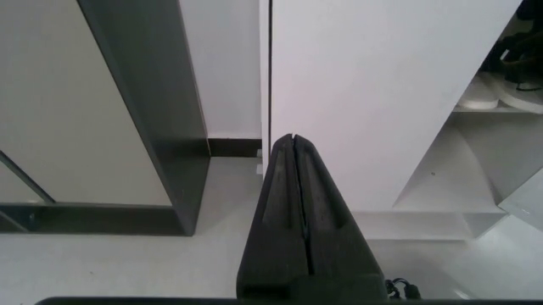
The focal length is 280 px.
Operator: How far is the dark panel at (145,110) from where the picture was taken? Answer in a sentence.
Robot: The depth at the dark panel at (145,110) is 15.4 inches.
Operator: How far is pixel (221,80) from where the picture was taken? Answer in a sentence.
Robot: The depth at pixel (221,80) is 23.9 inches.
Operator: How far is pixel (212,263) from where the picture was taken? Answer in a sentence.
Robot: The depth at pixel (212,263) is 24.0 inches.
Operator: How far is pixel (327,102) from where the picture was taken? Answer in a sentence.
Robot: The depth at pixel (327,102) is 13.4 inches.
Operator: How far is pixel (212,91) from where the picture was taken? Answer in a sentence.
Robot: The depth at pixel (212,91) is 24.9 inches.
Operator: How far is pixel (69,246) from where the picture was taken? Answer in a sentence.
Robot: The depth at pixel (69,246) is 24.8 inches.
